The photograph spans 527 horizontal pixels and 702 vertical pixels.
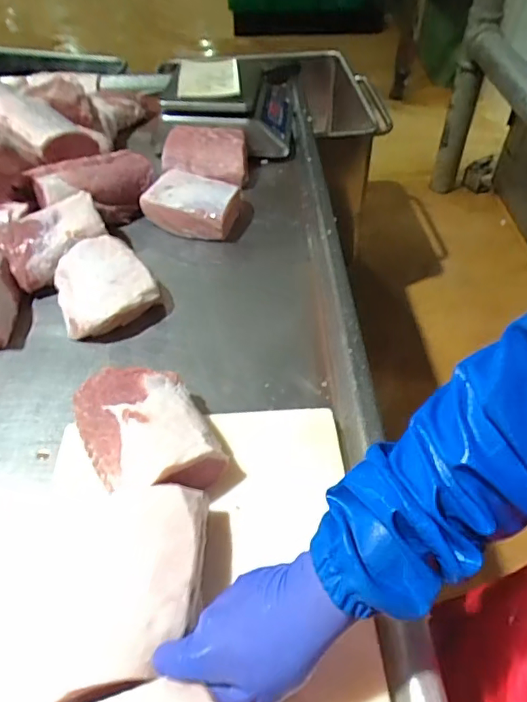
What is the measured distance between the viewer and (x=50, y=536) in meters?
0.52

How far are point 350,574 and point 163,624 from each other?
0.16m

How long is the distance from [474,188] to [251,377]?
2.09 m

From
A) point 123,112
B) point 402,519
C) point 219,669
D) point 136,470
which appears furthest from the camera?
point 123,112

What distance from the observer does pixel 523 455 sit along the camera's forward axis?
30.5 cm

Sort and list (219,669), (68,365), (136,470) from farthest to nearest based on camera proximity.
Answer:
(68,365) > (136,470) > (219,669)

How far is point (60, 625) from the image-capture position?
1.427 feet

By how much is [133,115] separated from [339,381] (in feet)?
2.80

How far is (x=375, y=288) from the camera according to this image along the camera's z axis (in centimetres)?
189.7

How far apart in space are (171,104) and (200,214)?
300 millimetres

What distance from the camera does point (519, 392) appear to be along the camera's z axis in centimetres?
29.7

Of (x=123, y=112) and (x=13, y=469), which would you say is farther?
(x=123, y=112)

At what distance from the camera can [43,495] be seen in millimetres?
563

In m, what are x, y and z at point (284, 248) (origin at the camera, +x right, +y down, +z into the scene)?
(0.035, -0.169, 0.857)

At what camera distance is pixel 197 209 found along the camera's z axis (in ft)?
2.77

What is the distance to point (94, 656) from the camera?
1.299 ft

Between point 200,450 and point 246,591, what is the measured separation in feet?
0.50

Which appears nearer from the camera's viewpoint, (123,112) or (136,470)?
(136,470)

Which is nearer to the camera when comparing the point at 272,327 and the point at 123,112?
the point at 272,327

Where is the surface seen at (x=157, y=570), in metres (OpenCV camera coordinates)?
(-0.087, 0.180, 0.428)

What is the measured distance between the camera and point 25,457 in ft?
1.95

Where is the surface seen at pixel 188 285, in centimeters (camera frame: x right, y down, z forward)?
(-11.4, -10.0, 79.6)

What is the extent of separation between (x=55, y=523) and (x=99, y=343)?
0.26 meters
